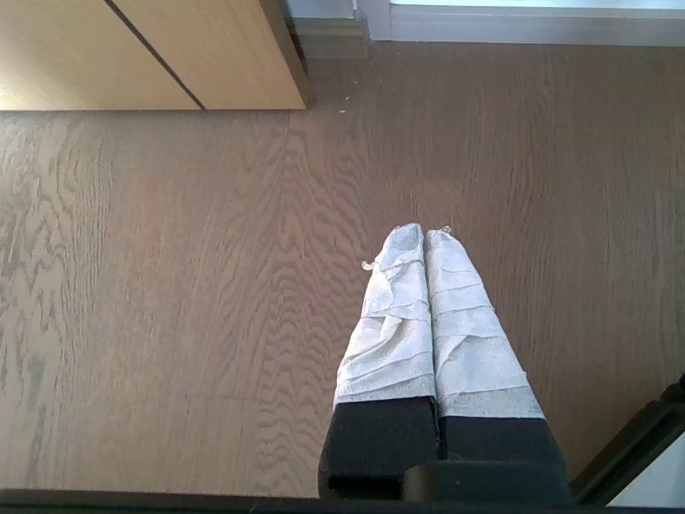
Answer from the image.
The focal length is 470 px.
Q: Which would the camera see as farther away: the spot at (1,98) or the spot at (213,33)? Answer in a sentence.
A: As for the spot at (1,98) and the spot at (213,33), the farther away is the spot at (1,98).
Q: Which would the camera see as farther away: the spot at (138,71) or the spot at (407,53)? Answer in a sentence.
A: As for the spot at (138,71) and the spot at (407,53), the farther away is the spot at (407,53).
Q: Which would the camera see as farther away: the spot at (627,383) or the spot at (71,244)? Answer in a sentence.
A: As for the spot at (627,383) and the spot at (71,244), the farther away is the spot at (71,244).
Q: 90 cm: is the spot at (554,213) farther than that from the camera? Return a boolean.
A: false
